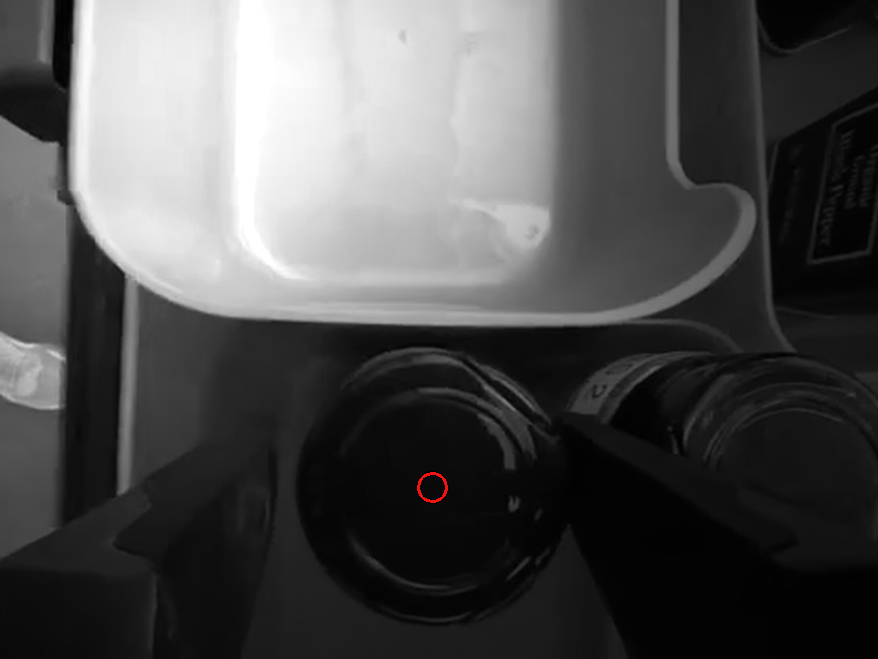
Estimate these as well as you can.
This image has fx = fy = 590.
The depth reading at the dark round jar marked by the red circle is 3.6 inches.
